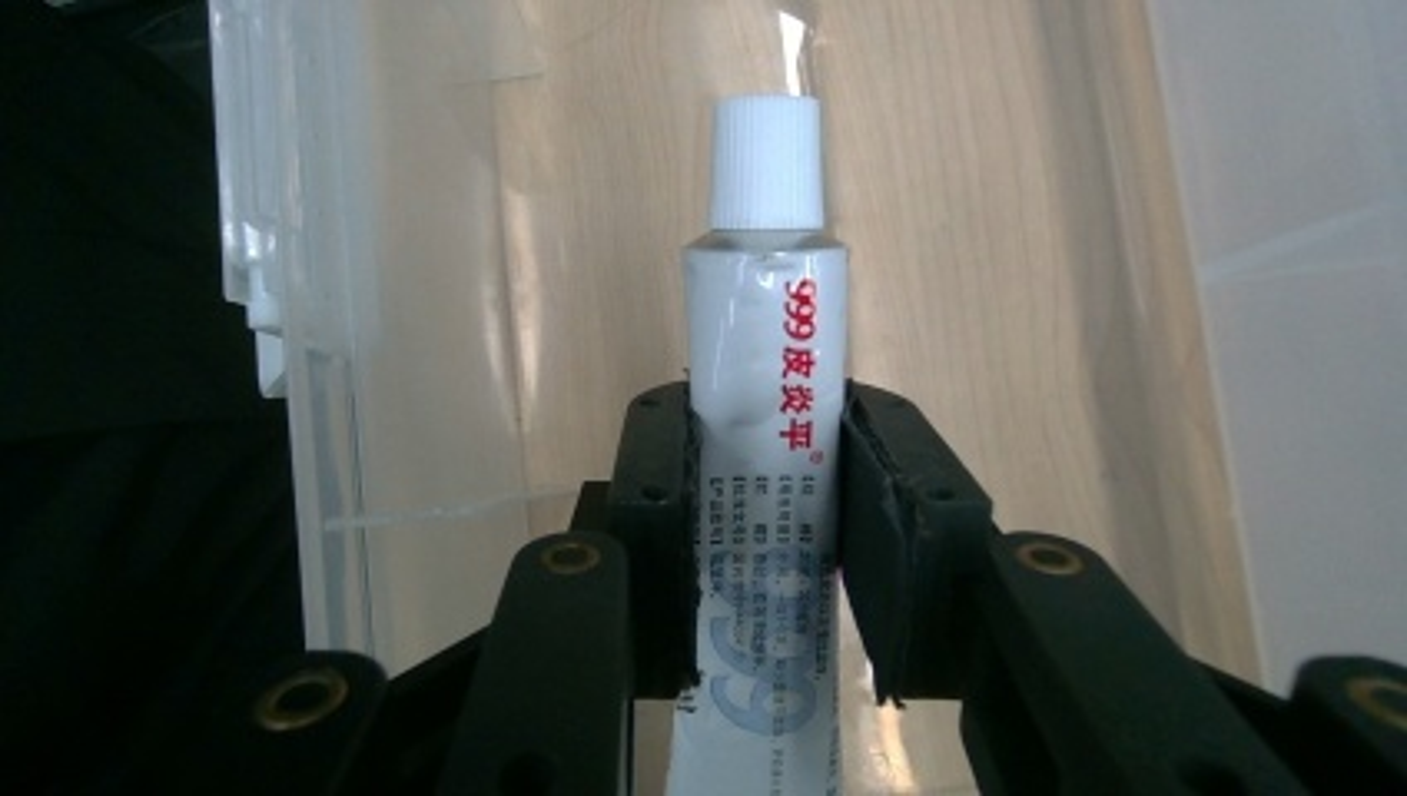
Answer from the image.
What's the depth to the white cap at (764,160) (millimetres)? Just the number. 87
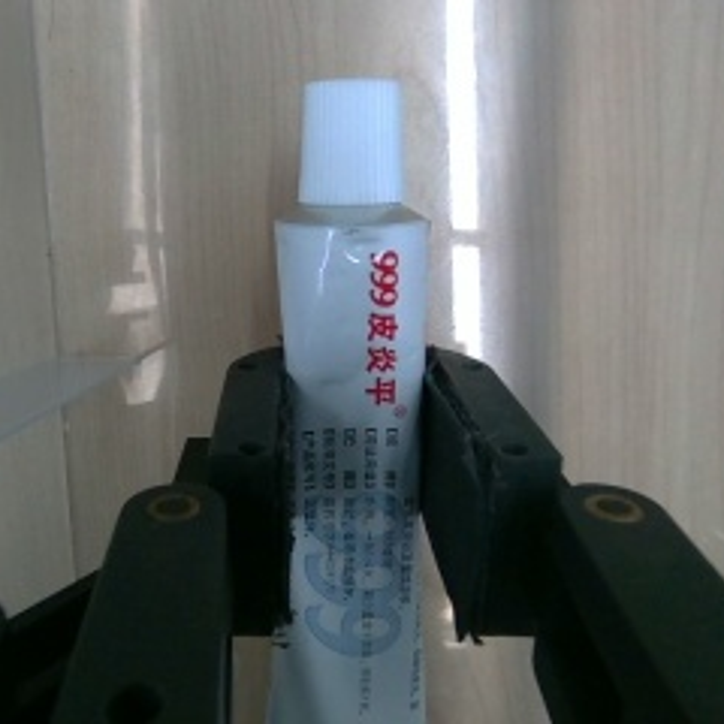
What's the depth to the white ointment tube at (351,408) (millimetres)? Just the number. 87
